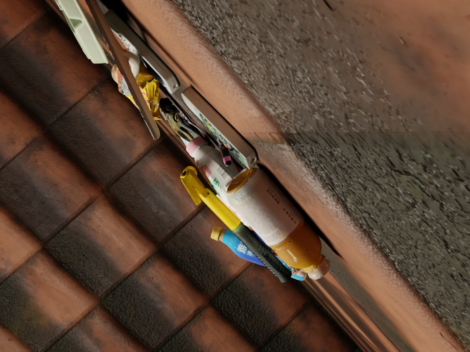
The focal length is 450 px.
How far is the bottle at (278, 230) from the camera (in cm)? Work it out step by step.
Edges: (236, 176), (323, 276)
True span ≈ 19.2 cm
Span in pixels = sqrt((323 - 236)^2 + (276 - 176)^2) = 133 px
Depth = focal length * true span / span in pixels = 450 * 19.2 / 133 = 65.0 cm
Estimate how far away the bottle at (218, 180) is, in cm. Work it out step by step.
Edges: (189, 141), (251, 227)
True span ≈ 20.1 cm
Span in pixels = sqrt((251 - 189)^2 + (227 - 141)^2) = 106 px
Depth = focal length * true span / span in pixels = 450 * 20.1 / 106 = 85.3 cm
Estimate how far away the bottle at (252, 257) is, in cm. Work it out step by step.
Edges: (212, 228), (304, 280)
True span ≈ 22.6 cm
Span in pixels = sqrt((304 - 212)^2 + (280 - 228)^2) = 106 px
Depth = focal length * true span / span in pixels = 450 * 22.6 / 106 = 95.9 cm
